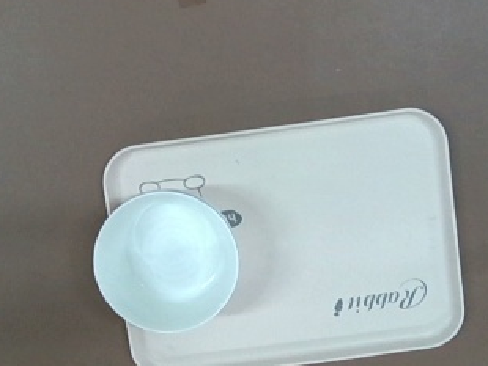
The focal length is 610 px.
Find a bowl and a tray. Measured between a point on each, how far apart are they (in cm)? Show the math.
Bowl: pixel (169, 263), depth ≈ 53.8 cm
Tray: pixel (358, 215), depth ≈ 54.6 cm
Difference in the image plane ≈ 17.3 cm
Depth difference = 54.6 − 53.8 = 0.8 cm
Distance = √(difference in the image plane² + depth difference²) = √(17.3² + 0.8²) = 17.3 cm
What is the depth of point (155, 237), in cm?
53.6
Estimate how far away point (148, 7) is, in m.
0.532
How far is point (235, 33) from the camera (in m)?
0.533
